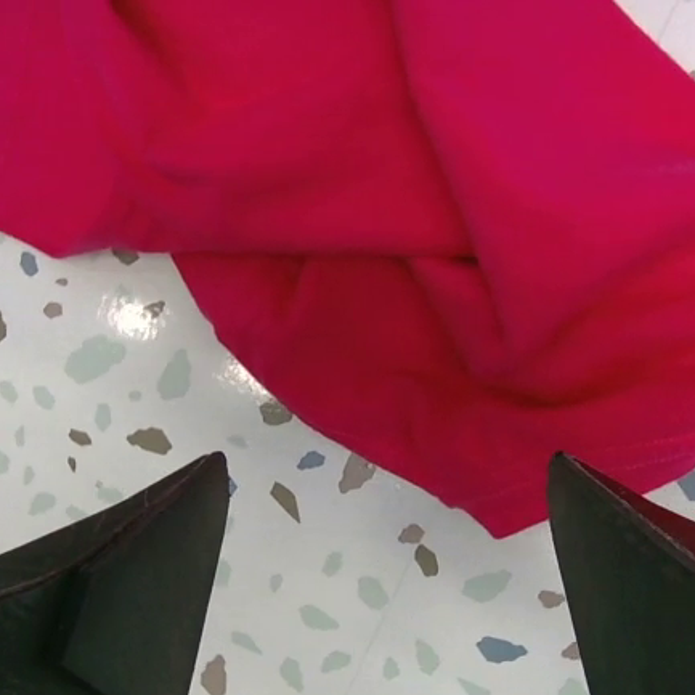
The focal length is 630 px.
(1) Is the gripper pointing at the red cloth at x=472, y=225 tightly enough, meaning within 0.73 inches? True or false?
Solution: False.
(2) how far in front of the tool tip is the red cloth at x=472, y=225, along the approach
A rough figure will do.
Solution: About 7 centimeters.
